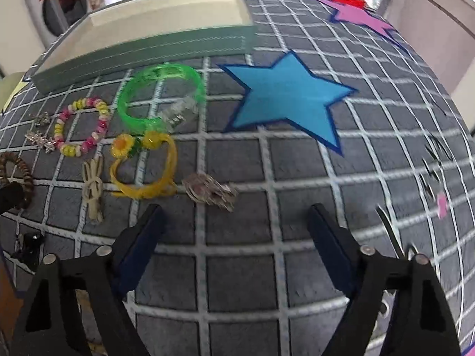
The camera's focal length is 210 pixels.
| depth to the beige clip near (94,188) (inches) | 5 |
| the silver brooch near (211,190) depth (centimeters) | 13 |
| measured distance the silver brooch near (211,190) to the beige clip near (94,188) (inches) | 3 |
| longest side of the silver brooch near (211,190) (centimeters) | 3 |
